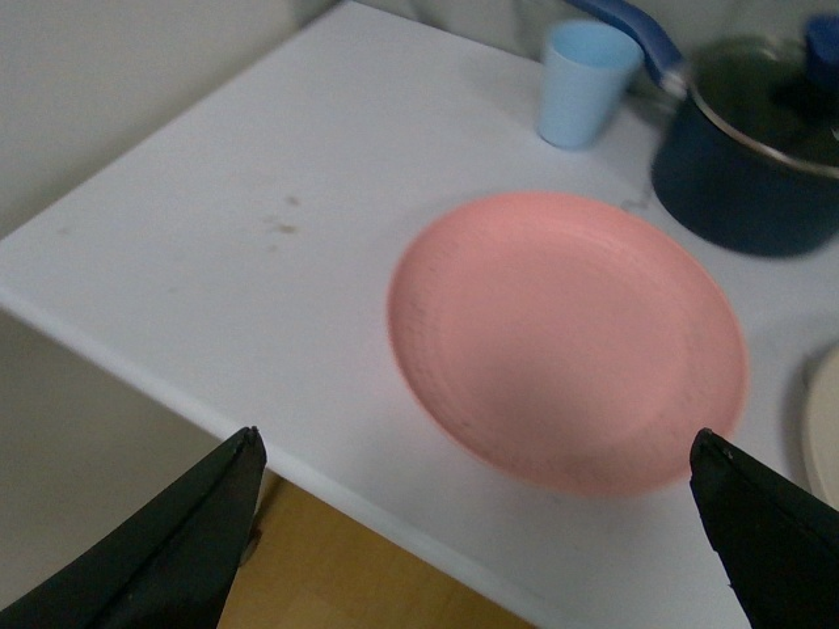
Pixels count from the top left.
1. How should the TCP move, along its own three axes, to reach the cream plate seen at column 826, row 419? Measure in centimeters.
Right by 25.3 centimeters, down by 15.1 centimeters and forward by 17.9 centimeters
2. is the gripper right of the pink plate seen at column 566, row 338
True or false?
False
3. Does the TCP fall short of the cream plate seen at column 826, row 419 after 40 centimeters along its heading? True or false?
False
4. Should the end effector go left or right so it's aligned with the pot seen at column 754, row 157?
Right
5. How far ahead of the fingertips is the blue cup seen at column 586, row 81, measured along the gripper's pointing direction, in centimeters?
About 38.9 centimeters
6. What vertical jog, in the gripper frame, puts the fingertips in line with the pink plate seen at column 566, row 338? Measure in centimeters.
Down by 12.3 centimeters
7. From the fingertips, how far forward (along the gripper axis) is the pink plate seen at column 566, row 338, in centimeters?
About 23.2 centimeters
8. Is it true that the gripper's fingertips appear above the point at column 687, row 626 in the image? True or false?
True
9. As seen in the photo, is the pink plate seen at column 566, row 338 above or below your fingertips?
Above
